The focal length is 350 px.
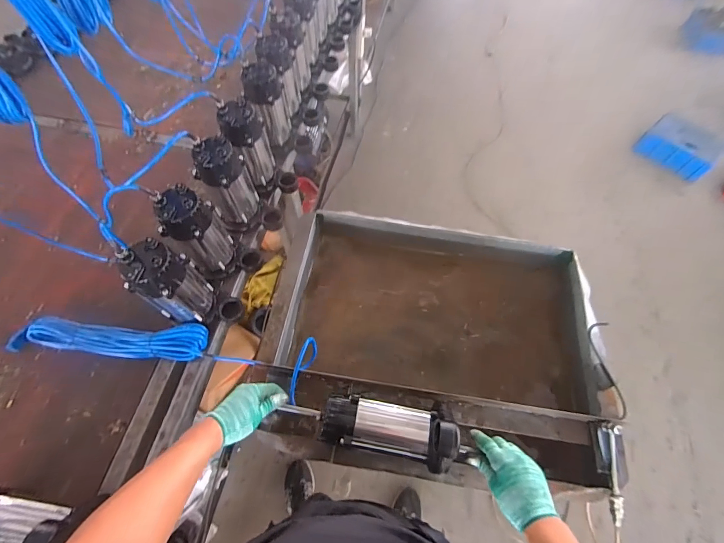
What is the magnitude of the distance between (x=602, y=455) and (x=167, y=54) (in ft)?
5.76

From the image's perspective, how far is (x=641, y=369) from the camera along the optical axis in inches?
60.29

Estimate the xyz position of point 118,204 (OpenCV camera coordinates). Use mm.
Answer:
(-656, -180, 933)

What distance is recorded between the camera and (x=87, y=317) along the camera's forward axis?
81.3 centimetres

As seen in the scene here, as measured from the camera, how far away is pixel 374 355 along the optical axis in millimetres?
861

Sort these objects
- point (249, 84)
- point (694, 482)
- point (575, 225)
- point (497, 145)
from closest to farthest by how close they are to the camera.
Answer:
point (249, 84)
point (694, 482)
point (575, 225)
point (497, 145)

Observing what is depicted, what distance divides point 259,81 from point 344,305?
59.9 cm

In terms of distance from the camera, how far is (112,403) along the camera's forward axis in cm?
70.6

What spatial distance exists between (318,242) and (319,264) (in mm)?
63

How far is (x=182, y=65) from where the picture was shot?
4.233 feet

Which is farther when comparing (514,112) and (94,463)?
(514,112)

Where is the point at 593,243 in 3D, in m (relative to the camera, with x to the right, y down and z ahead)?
(1.234, -0.150, 1.833)

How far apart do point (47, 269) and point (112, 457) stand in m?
0.50

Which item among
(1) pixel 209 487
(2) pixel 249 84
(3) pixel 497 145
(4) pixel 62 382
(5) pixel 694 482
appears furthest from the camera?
(3) pixel 497 145

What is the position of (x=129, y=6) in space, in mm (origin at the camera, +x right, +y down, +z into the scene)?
(-844, -963, 1261)

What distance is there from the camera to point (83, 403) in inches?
27.66

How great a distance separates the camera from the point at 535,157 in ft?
6.82

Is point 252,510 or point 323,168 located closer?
point 252,510

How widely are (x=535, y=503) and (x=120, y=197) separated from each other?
1.14 m

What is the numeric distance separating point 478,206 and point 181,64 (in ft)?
5.08

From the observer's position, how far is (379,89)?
2.33m

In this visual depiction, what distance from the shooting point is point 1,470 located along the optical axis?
0.64 meters

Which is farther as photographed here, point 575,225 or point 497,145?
point 497,145
